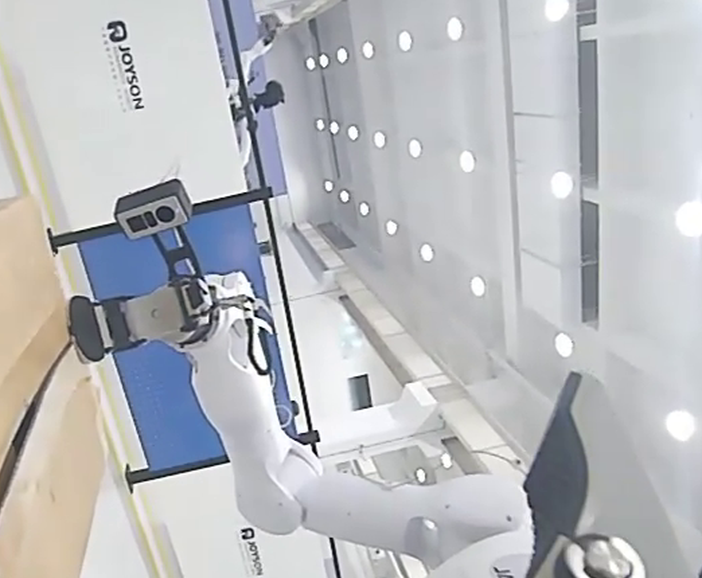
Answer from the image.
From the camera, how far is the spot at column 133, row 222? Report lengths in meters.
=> 0.59 metres
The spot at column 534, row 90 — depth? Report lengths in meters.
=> 6.65 metres
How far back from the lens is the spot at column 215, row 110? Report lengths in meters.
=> 3.03 metres
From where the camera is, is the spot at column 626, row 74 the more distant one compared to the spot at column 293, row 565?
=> yep
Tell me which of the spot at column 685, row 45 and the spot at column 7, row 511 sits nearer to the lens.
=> the spot at column 7, row 511
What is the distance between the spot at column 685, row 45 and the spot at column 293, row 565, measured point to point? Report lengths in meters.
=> 4.71 metres
